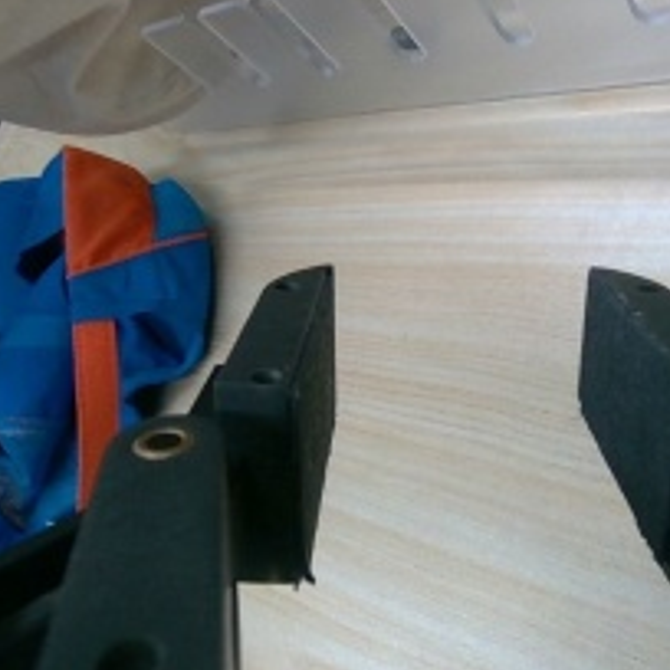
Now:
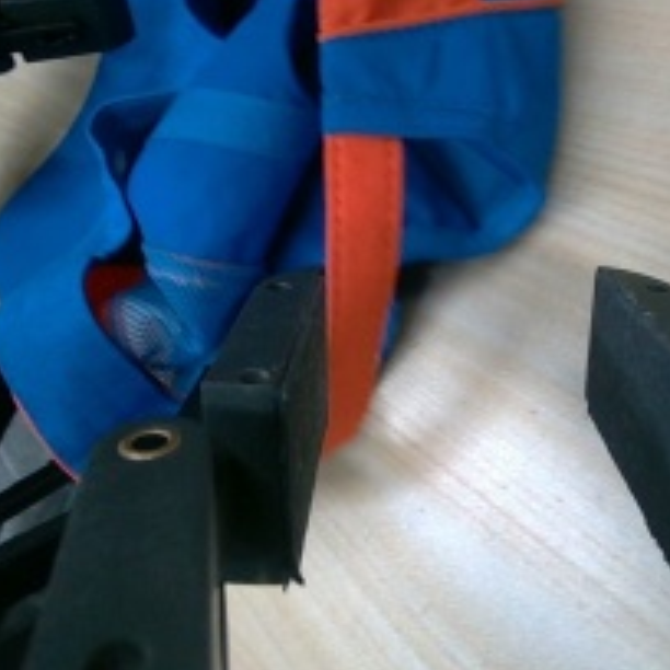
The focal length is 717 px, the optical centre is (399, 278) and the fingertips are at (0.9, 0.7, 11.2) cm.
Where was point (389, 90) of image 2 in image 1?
[105, 296]
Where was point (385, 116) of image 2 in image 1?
[104, 309]
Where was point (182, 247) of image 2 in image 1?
[10, 411]
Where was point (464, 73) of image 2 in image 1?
[144, 281]
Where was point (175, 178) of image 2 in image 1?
[7, 371]
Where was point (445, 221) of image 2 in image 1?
[161, 363]
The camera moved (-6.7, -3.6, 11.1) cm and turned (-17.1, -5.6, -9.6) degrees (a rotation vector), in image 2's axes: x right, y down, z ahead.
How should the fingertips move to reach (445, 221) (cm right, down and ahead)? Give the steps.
Match in image 1: (161, 363)
Lens distortion: small
With the camera's turn undone = (161, 363) rotated by (17.1, 5.6, 9.6) degrees = (241, 114)
Parallax in x = 241 − 445 = -204 px
Pixels from centre = 241 − 399 = -158 px
Depth = (focal length × move right − pixels from centre × move ahead) / parallax = (717 × (-6.7) − (-158) × 11.1) / (-204) = (-4803.9 − (-1753.8)) / (-204) = -3050.1 / (-204) = 15.0 cm
Right of the camera = (x − centre x) × depth / focal length = (445 − 399) × 15.0 / 717 = 1.0 cm
Down from the camera = (y − centre y) × depth / focal length = (221 − 278) × 15.0 / 717 = -1.2 cm
Offset = (right, down, depth) − fingertips = (1.0, -1.2, 15.0) − (0.9, 0.7, 11.2) = (0.1, -1.9, 3.8) cm
Between the fingers? no
